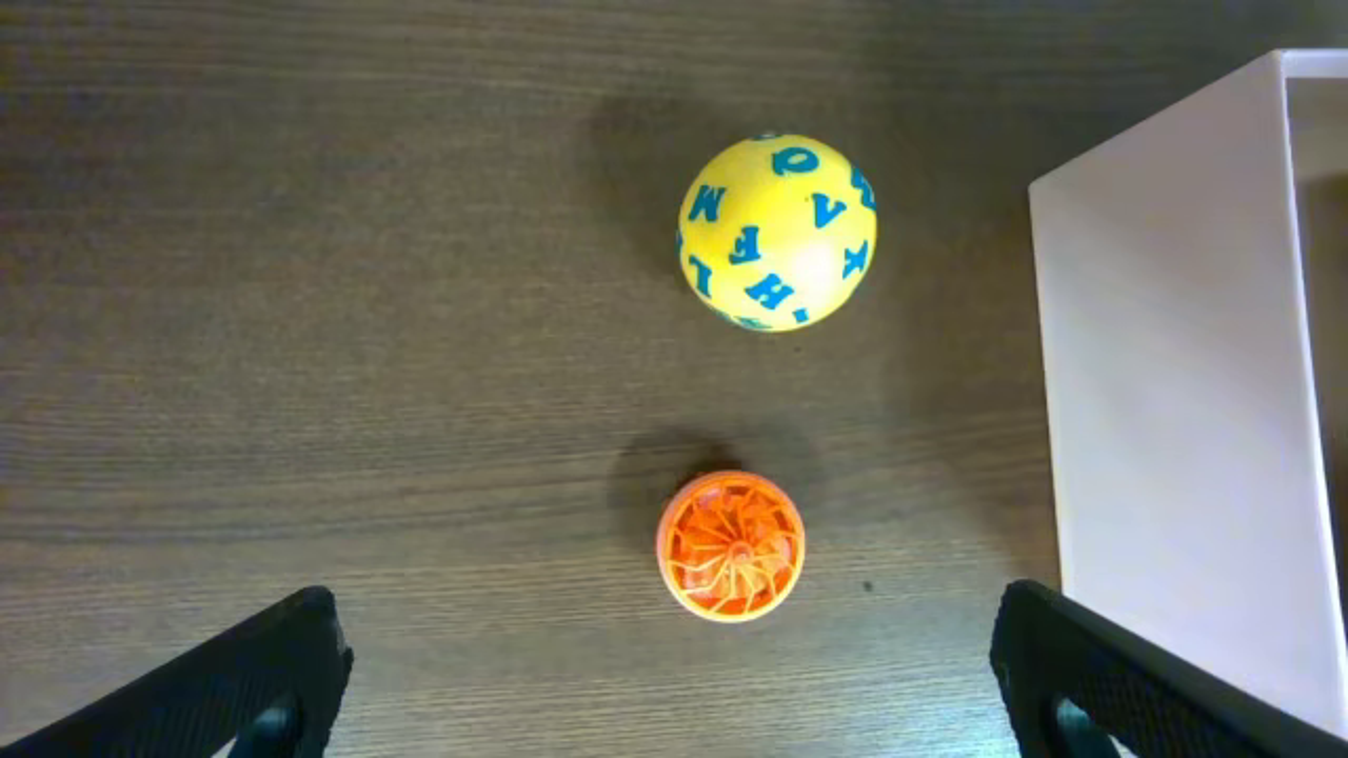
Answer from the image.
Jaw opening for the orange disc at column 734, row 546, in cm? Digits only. 5.2
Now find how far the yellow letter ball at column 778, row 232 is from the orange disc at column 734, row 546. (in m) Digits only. 0.104
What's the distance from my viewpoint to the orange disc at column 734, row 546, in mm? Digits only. 232
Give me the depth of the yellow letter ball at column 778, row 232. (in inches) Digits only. 8.1
